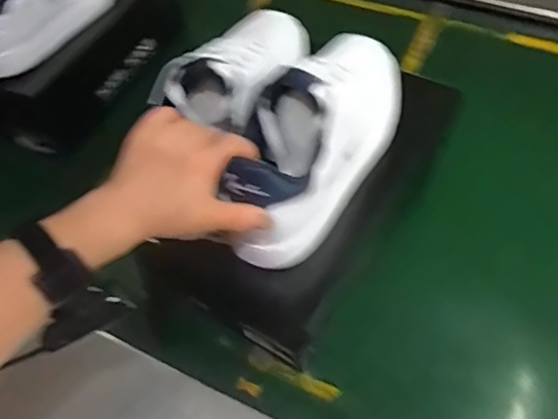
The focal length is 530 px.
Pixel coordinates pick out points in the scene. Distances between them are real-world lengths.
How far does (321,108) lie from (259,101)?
0.059m

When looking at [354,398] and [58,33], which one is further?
[58,33]

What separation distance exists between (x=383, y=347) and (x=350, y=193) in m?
0.182

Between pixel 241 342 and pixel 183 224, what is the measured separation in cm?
21.3

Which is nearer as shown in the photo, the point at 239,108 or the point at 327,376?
the point at 239,108

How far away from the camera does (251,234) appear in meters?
0.460

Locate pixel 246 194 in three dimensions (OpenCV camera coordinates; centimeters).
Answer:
(-2.6, -1.2, 42.5)

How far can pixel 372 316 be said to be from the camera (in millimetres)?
596

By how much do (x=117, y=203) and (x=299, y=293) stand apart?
10.40 inches

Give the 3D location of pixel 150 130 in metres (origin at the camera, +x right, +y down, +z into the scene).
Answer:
(-0.100, -0.061, 0.414)

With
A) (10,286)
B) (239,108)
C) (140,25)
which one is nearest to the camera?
(10,286)

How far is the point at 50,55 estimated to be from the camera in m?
0.675

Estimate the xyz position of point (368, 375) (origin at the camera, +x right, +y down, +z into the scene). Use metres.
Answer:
(0.096, 0.178, 0.569)

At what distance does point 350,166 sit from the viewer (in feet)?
1.691

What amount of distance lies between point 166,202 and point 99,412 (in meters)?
0.402

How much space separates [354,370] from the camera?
22.55 inches

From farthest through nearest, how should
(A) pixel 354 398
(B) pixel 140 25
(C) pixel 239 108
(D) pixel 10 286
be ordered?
(B) pixel 140 25, (A) pixel 354 398, (C) pixel 239 108, (D) pixel 10 286

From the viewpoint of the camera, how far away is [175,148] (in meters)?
0.408

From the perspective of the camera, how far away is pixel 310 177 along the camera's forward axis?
17.53 inches

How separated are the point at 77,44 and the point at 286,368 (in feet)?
1.588

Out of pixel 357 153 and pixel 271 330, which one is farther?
pixel 271 330

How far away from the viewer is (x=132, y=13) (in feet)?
2.497

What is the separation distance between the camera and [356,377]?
22.41 inches
